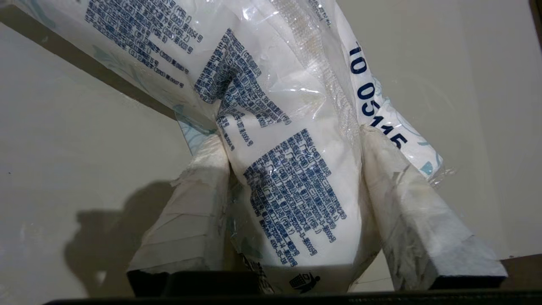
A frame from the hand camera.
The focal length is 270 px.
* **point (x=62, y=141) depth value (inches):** 11.0
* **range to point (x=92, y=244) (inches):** 10.9
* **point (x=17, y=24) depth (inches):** 10.8
